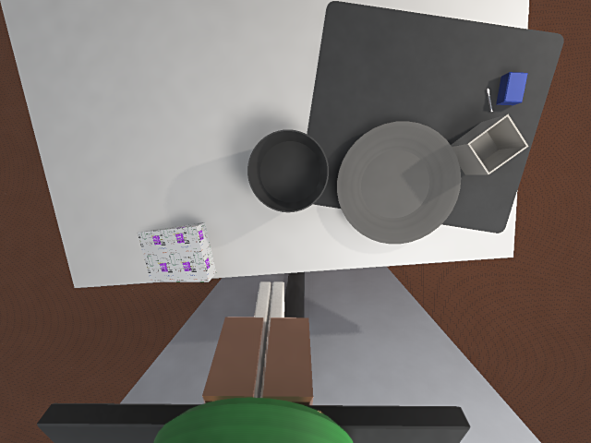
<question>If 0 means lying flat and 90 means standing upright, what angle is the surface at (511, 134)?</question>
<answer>90 degrees</answer>
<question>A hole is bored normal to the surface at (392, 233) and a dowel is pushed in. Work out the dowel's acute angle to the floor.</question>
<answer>69 degrees</answer>
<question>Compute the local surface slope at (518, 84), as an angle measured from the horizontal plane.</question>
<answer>0 degrees</answer>
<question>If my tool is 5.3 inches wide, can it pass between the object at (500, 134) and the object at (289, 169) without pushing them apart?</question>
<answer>yes</answer>
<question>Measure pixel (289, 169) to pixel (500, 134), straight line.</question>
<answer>14.6 inches</answer>
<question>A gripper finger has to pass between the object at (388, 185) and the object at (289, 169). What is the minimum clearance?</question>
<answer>1.0 inches</answer>
